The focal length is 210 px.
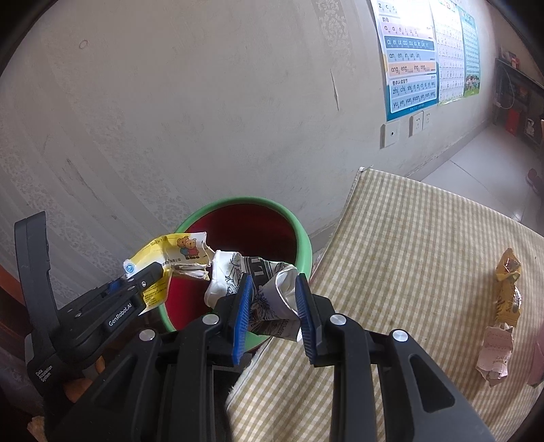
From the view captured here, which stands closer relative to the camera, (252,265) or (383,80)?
(252,265)

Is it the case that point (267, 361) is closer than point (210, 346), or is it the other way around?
point (210, 346)

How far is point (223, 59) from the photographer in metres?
0.278

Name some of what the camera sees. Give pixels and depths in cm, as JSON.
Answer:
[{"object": "yellow-and-white checked cloth", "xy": [425, 245], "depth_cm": 22.2}]

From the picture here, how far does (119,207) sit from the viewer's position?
14.74 inches

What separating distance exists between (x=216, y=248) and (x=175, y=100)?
11.56 inches

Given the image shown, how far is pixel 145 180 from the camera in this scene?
369 millimetres

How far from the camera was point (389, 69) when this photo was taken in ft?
1.305

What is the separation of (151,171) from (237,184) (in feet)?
0.654

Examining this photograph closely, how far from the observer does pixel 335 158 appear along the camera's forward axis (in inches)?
21.44

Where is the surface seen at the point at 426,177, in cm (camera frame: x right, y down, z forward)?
(78.3, -26.2, 83.1)

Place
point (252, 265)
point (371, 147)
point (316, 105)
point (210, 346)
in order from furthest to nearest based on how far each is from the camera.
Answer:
point (371, 147) → point (316, 105) → point (252, 265) → point (210, 346)

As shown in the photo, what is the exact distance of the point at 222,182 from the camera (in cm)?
45.5

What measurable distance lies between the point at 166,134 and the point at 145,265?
27.2 centimetres

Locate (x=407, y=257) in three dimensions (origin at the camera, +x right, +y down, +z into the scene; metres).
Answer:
(0.170, 0.035, 0.222)

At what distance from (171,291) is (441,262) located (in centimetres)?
39.9

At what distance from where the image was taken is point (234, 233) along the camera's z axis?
382 millimetres

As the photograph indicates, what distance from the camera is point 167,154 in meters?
0.359
